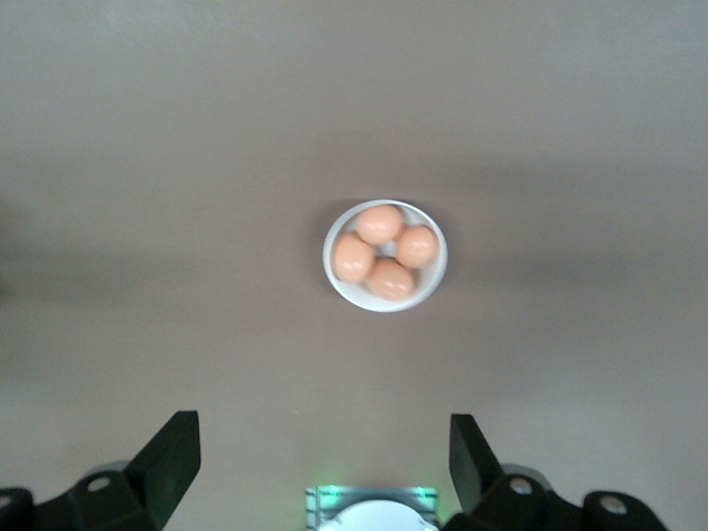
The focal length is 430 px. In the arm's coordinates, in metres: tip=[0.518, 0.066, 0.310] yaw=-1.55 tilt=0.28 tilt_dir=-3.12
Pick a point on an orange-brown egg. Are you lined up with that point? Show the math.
Orange-brown egg: at (352, 257)
Where the gripper would land: (342, 217)
Gap right in the picture ≈ 0.009 m
Gap up in the picture ≈ -0.036 m
Picture right, in the arm's axes = (cos(yaw), sin(yaw)) = (cos(-1.55), sin(-1.55)) = (0.021, -1.000)
Picture up, in the arm's axes = (-sin(yaw), cos(yaw)) = (1.000, 0.021)
Move = gap right · picture right + gap up · picture up = 0.009 · (0.021, -1.000) + (-0.036) · (1.000, 0.021) = (-0.036, -0.010) m
Target = tip + move = (0.518, 0.066) + (-0.036, -0.010) = (0.482, 0.056) m
Length of the move = √((-0.036)² + (-0.010)²) = 0.037 m
Lined up (within 0.02 m)? 0.037 ≥ 0.02, so no
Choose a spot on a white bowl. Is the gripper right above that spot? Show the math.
White bowl: at (428, 277)
Where the gripper would land: (342, 217)
Gap right in the picture ≈ 0.088 m
Gap up in the picture ≈ -0.065 m
Picture right, in the arm's axes = (cos(yaw), sin(yaw)) = (cos(-1.55), sin(-1.55)) = (0.021, -1.000)
Picture up, in the arm's axes = (-sin(yaw), cos(yaw)) = (1.000, 0.021)
Move = gap right · picture right + gap up · picture up = 0.088 · (0.021, -1.000) + (-0.065) · (1.000, 0.021) = (-0.063, -0.089) m
Target = tip + move = (0.518, 0.066) + (-0.063, -0.089) = (0.455, -0.023) m
Length of the move = √((-0.063)² + (-0.089)²) = 0.109 m
Lined up (within 0.02 m)? 0.109 ≥ 0.02, so no
